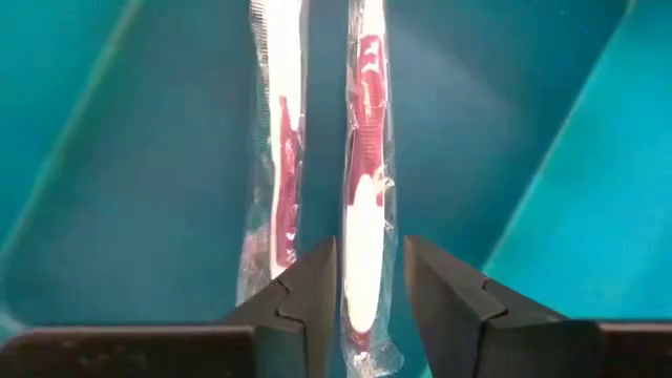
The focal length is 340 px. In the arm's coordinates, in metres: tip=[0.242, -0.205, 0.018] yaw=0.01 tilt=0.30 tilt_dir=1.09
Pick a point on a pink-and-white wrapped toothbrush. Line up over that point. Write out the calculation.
Pink-and-white wrapped toothbrush: pixel (365, 158)
Going straight down, the gripper lands at: (368, 238)
Gap right in the picture ≈ -0.001 m
Gap up in the picture ≈ 0.028 m
Picture right, in the arm's axes = (cos(yaw), sin(yaw)) = (cos(0.01), sin(0.01)) = (1.000, 0.010)
Picture up, in the arm's axes = (-sin(yaw), cos(yaw)) = (-0.010, 1.000)
Move = gap right × picture right + gap up × picture up = -0.001 × (1.000, 0.010) + 0.028 × (-0.010, 1.000) = (-0.001, 0.028) m
Target = tip + move = (0.242, -0.205) + (-0.001, 0.028) = (0.241, -0.177) m
Length of the move = √((-0.001)² + 0.028²) = 0.028 m
Lined up before moving (within 0.02 m)? 0.028 ≥ 0.02, so no
